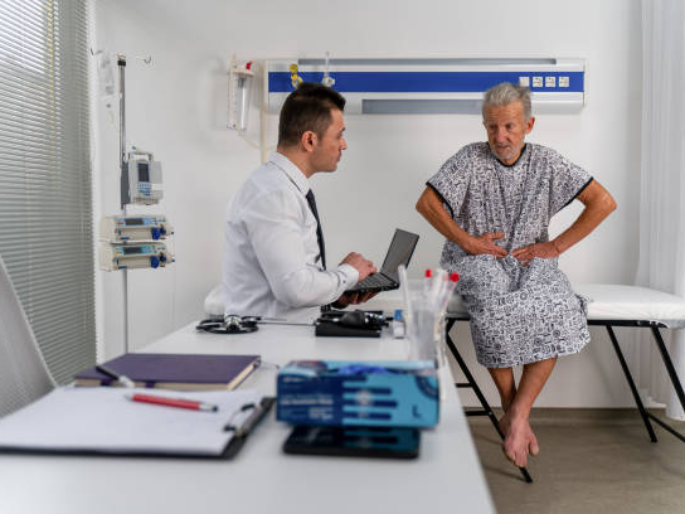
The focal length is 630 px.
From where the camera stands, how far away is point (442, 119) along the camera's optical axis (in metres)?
3.16

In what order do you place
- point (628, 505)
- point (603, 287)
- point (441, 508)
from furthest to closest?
point (603, 287)
point (628, 505)
point (441, 508)

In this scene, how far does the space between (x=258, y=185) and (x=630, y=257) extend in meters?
2.24

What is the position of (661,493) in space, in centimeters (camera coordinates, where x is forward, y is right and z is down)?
(237, 121, 89)

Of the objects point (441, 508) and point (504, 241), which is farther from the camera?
point (504, 241)

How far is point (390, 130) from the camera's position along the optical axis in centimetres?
318

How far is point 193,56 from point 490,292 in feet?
6.47

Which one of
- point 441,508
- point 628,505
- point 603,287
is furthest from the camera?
point 603,287

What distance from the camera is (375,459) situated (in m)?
0.71

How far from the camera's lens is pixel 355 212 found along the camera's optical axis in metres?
3.23

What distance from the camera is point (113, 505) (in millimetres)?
611

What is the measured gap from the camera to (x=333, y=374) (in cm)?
76

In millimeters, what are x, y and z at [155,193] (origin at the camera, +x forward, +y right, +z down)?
(2742, -811, -276)

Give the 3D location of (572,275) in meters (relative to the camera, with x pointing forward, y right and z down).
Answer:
(3.19, 1.17, 0.09)

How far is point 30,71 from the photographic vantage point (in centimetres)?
269

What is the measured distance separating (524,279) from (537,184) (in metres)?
0.40

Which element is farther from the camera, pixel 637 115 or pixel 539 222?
pixel 637 115

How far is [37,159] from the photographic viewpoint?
274 centimetres

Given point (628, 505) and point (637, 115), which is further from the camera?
point (637, 115)

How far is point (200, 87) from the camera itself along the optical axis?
3226 millimetres

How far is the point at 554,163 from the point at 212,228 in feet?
5.67

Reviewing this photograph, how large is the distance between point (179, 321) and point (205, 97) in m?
1.17

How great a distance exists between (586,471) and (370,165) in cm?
172
